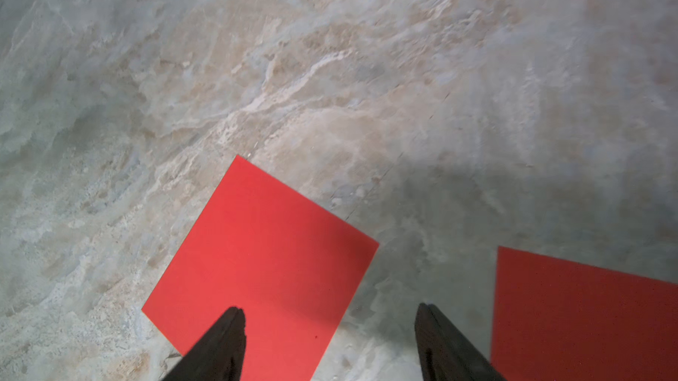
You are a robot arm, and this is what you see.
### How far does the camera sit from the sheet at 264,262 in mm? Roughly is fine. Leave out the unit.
164

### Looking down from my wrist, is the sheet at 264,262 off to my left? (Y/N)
Y

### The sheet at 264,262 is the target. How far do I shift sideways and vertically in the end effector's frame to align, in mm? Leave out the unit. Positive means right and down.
[-41, 30]

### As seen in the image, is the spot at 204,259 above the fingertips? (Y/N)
Y

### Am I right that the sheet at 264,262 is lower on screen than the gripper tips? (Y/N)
N

